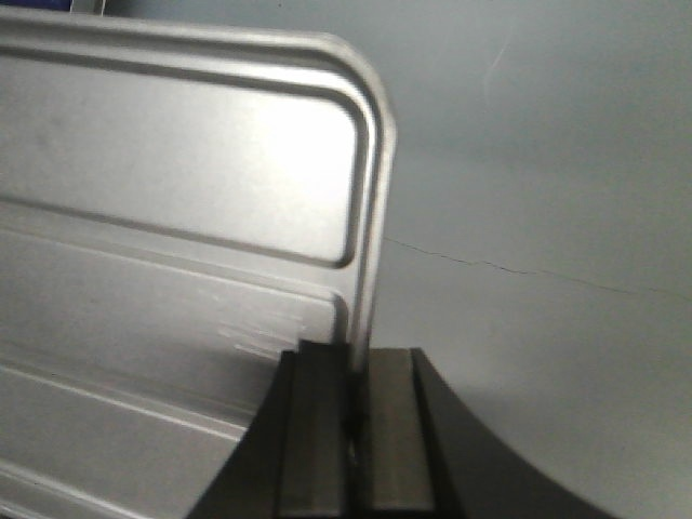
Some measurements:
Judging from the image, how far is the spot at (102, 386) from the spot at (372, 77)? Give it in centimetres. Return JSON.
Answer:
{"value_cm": 10.1}
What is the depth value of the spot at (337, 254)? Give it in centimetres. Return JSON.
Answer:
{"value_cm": 11.8}
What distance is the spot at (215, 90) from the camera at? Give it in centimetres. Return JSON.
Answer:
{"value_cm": 11.8}
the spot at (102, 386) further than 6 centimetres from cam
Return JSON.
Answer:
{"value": true}
